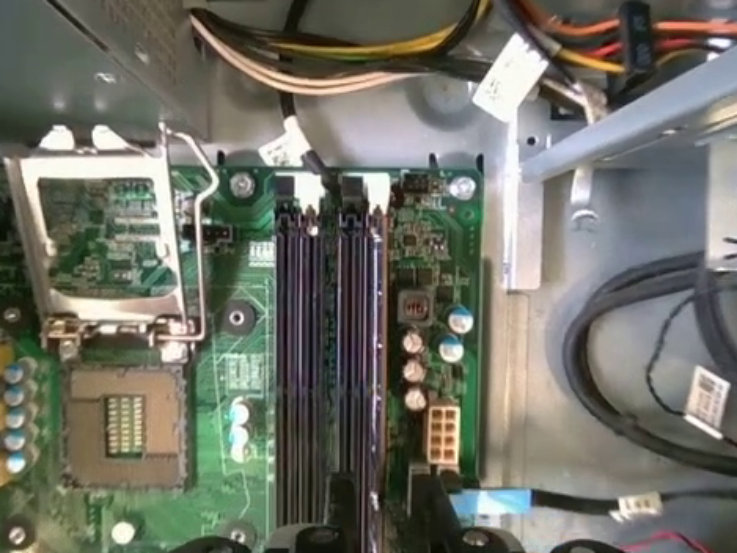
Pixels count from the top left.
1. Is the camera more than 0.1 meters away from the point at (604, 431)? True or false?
true
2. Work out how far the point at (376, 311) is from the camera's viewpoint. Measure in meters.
around 0.194 meters
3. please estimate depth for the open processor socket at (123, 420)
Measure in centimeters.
around 20.2 centimeters
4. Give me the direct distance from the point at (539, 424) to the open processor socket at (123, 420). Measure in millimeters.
around 145 millimeters
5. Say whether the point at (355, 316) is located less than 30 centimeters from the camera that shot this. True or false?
true
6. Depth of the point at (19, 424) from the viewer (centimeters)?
around 19.4 centimeters
